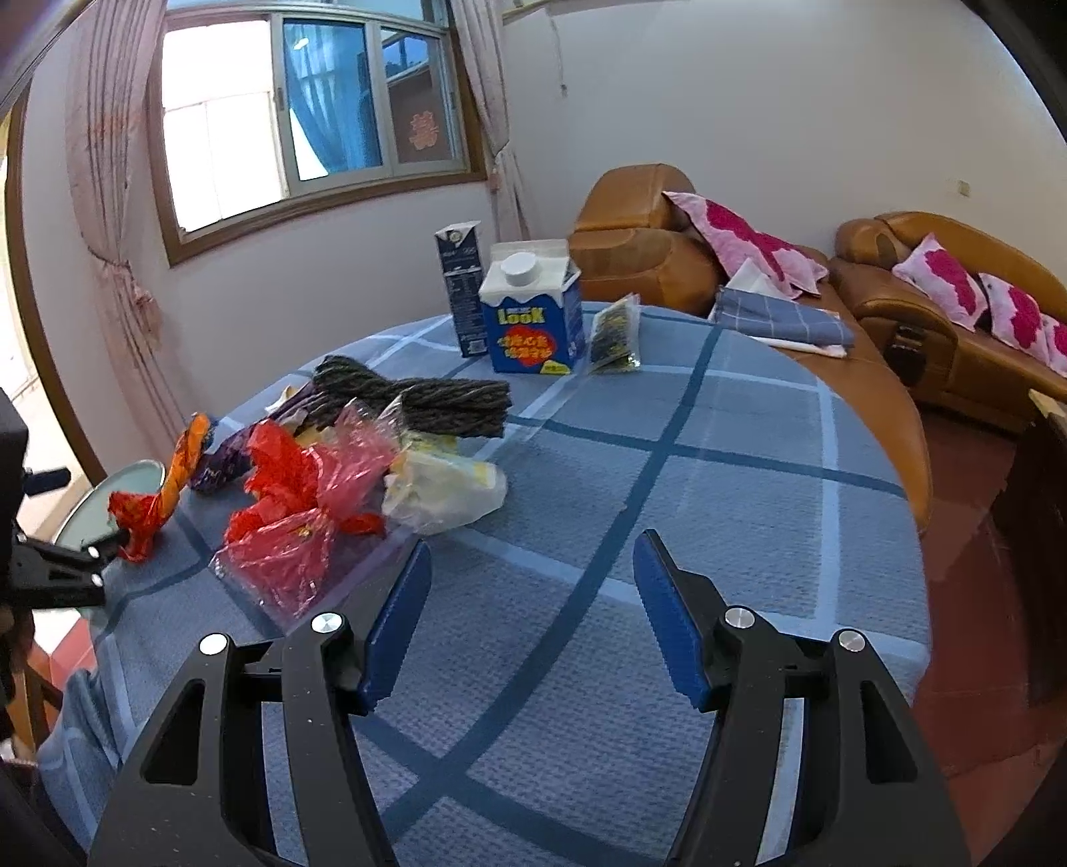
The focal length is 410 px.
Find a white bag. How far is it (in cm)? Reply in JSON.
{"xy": [447, 494], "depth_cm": 18.4}
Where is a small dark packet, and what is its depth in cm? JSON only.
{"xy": [614, 334], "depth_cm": 36.4}
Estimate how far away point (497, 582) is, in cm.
18.4
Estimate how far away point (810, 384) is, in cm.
27.3
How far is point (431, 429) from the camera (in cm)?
23.7
